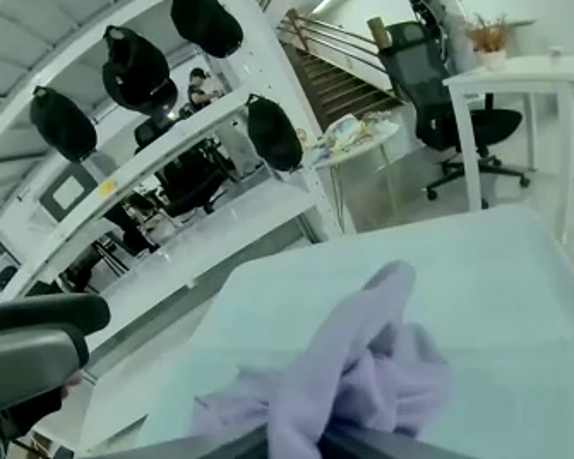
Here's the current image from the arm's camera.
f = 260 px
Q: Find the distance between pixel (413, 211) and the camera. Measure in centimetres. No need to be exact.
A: 166 cm
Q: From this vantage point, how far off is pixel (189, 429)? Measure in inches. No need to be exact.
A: 11 in
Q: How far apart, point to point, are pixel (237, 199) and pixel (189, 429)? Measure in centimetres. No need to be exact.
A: 127 cm
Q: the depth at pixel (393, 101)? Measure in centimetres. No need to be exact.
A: 369 cm
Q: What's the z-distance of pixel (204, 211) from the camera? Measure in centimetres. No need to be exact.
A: 209 cm
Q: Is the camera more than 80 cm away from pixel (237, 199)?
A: yes
